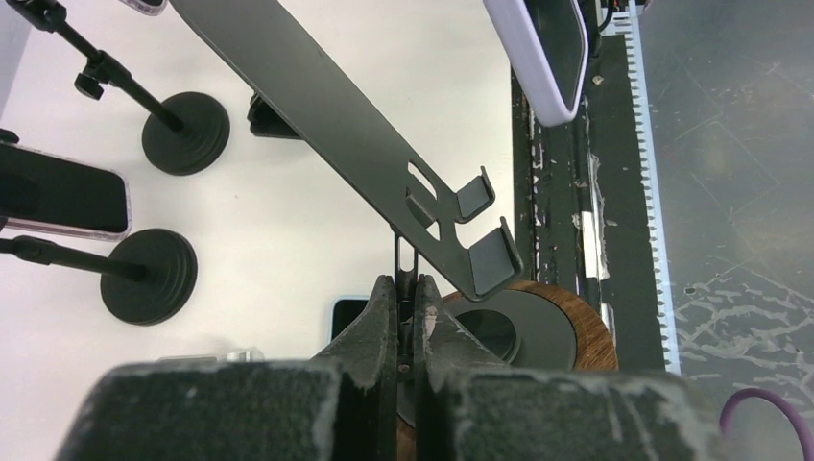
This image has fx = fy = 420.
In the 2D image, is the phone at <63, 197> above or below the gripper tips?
Above.

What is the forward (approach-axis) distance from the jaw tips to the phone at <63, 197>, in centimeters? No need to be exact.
15 cm.

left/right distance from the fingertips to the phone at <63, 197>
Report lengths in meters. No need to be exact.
Left: 0.27 m.

